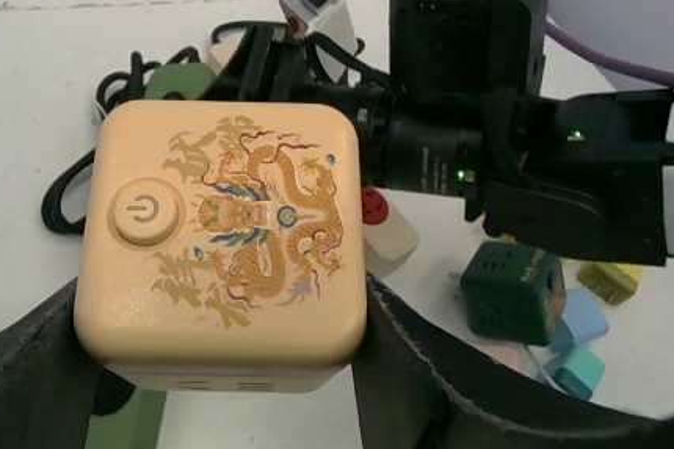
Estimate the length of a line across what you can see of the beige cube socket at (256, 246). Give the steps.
Physical span ≈ 5.2 cm
Endpoints: (85, 243), (362, 249)
Span in pixels = √((362 - 85)² + (249 - 243)²) = 277 px
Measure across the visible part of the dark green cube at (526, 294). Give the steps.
Physical span ≈ 7.8 cm
Endpoints: (459, 283), (564, 301)
Span in pixels = √((564 - 459)² + (301 - 283)²) = 107 px
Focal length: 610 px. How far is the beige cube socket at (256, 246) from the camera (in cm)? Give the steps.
Distance = focal length × physical span / span in pixels = 610 × 5.2 / 277 = 11.5 cm
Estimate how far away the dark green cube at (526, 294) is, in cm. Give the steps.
Distance = focal length × physical span / span in pixels = 610 × 7.8 / 107 = 44.5 cm
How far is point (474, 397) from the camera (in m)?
0.076
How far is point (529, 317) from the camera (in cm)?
42.2
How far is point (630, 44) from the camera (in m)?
0.782
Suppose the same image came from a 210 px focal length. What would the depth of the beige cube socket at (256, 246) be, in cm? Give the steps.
Distance = focal length × physical span / span in pixels = 210 × 5.2 / 277 = 3.9 cm
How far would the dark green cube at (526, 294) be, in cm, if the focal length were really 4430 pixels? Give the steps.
Distance = focal length × physical span / span in pixels = 4430 × 7.8 / 107 = 322.9 cm
